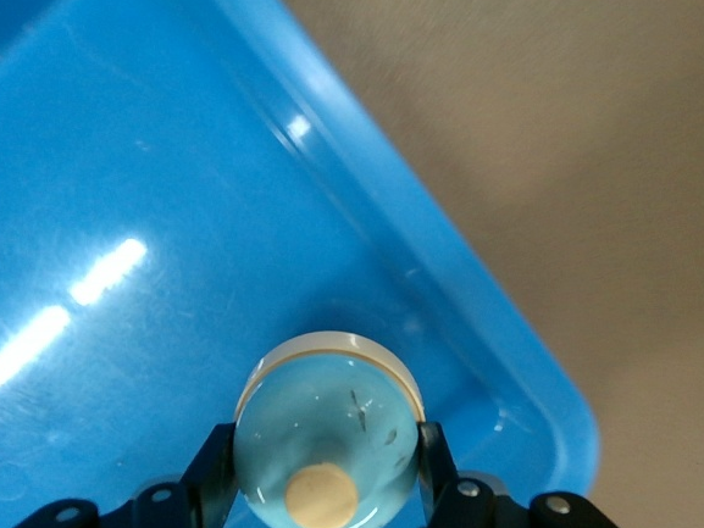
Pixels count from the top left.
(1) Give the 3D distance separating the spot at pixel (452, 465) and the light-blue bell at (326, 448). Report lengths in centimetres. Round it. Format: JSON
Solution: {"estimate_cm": 3}
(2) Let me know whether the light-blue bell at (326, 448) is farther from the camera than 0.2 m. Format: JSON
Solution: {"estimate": false}
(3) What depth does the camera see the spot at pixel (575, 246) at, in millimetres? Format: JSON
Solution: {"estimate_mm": 172}
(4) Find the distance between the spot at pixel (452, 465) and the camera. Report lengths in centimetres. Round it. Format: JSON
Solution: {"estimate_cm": 13}
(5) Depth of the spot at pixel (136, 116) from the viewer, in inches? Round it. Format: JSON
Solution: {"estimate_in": 6}
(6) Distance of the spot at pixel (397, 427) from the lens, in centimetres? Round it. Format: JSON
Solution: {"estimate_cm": 13}
